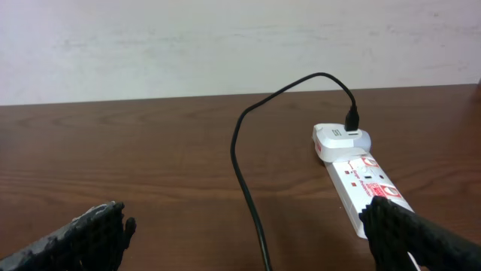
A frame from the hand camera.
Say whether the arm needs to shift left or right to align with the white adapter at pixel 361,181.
Right.
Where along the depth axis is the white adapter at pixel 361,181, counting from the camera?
302 millimetres.
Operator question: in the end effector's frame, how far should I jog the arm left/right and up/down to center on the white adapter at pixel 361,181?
Right: 153 millimetres / down: 107 millimetres.
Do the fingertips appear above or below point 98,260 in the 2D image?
Above.
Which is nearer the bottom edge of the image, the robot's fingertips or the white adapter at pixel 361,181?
The robot's fingertips.
